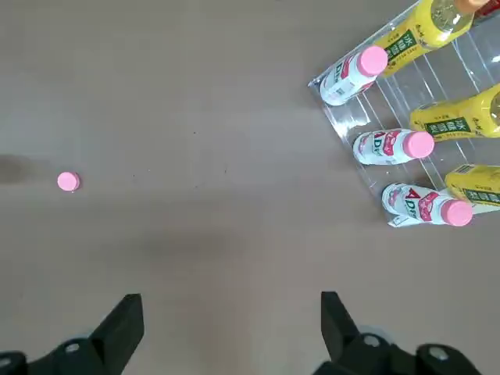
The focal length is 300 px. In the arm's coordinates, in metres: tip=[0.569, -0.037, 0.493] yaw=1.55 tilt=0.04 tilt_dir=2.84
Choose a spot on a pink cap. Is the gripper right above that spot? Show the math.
Pink cap: pixel (372, 60)
Going straight down, the gripper lands at: (245, 196)
Error right in the picture: about 0.183 m
Error up in the picture: about 0.212 m
Picture right, in the arm's axes = (cos(yaw), sin(yaw)) = (cos(1.55), sin(1.55)) = (0.021, 1.000)
Picture up, in the arm's axes = (-sin(yaw), cos(yaw)) = (-1.000, 0.021)
Move = error right * picture right + error up * picture up = 0.183 * (0.021, 1.000) + 0.212 * (-1.000, 0.021) = (-0.208, 0.187) m
Target = tip + move = (0.569, -0.037) + (-0.208, 0.187) = (0.361, 0.150) m
Distance to move = sqrt((-0.208)^2 + 0.187^2) = 0.280 m
Lined up (within 0.02 m)? 0.280 >= 0.02, so no
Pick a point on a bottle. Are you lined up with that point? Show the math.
Bottle: pixel (353, 74)
Going straight down, the gripper lands at: (245, 196)
Error right in the picture: about 0.166 m
Error up in the picture: about 0.200 m
Picture right, in the arm's axes = (cos(yaw), sin(yaw)) = (cos(1.55), sin(1.55)) = (0.021, 1.000)
Picture up, in the arm's axes = (-sin(yaw), cos(yaw)) = (-1.000, 0.021)
Move = error right * picture right + error up * picture up = 0.166 * (0.021, 1.000) + 0.200 * (-1.000, 0.021) = (-0.197, 0.170) m
Target = tip + move = (0.569, -0.037) + (-0.197, 0.170) = (0.372, 0.133) m
Distance to move = sqrt((-0.197)^2 + 0.170^2) = 0.260 m
Lined up (within 0.02 m)? 0.260 >= 0.02, so no
